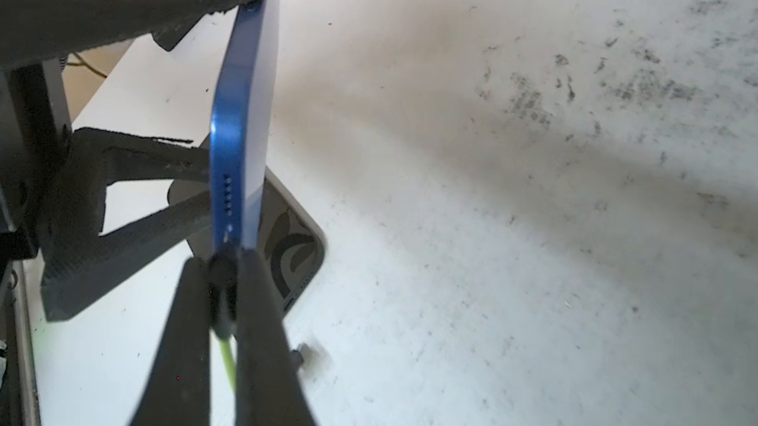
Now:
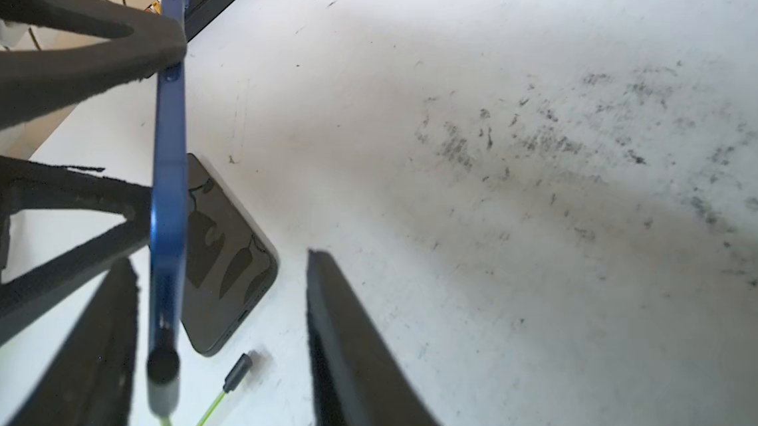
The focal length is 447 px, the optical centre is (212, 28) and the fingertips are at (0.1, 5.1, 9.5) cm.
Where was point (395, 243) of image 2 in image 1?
[461, 218]
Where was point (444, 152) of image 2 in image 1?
[513, 109]
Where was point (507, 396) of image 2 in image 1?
[624, 403]
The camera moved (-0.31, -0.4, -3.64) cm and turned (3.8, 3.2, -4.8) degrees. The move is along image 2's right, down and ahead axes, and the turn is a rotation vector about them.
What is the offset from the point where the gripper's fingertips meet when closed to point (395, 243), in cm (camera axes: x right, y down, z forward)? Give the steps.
In image 1: (461, 218)
Lens distortion: small, but non-square pixels can throw off triangulation
Depth ≈ 25.4 cm
Right of the camera ≈ 10.4 cm
Down from the camera ≈ 11.4 cm
From the fingertips = (right, down, depth) - fingertips = (10.4, 11.4, 25.4) - (0.1, 5.1, 9.5) = (10.3, 6.3, 15.9) cm
Between the fingers? no
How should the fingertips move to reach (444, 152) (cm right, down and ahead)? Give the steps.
In image 1: (513, 109)
Lens distortion: small
With the camera's turn undone = (513, 109) rotated by (-3.8, -3.2, 4.8) degrees = (474, 160)
Parallax in x = 474 - 444 = 30 px
Pixels from centre = 474 - 212 = 262 px
Depth = (focal length * move right - pixels from centre * move ahead) / parallax = (447 * (-0.31) - 262 * (-3.64)) / 30 = (-138.57 - (-953.68)) / 30 = 815.11 / 30 = 27.2 cm
Right of the camera ≈ 14.1 cm
Down from the camera ≈ 7.1 cm
From the fingertips = (right, down, depth) - fingertips = (14.1, 7.1, 27.2) - (0.1, 5.1, 9.5) = (14.0, 2.0, 17.7) cm
Between the fingers? no
